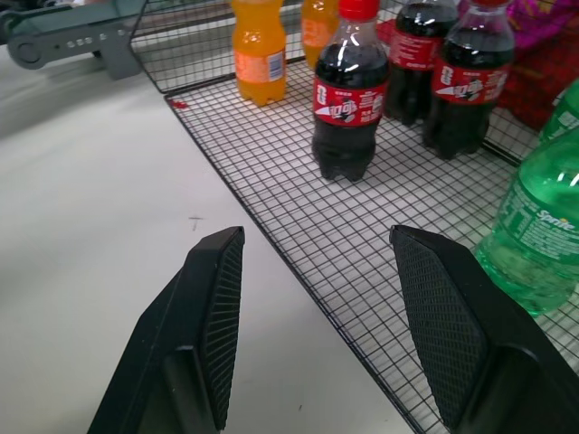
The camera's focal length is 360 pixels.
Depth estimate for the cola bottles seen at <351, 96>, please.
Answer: around 28.4 centimeters
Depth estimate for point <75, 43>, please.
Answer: around 45.0 centimeters
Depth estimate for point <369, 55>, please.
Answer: around 27.4 centimeters
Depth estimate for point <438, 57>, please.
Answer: around 31.6 centimeters
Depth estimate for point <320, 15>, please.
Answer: around 45.6 centimeters
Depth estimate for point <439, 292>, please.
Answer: around 7.3 centimeters
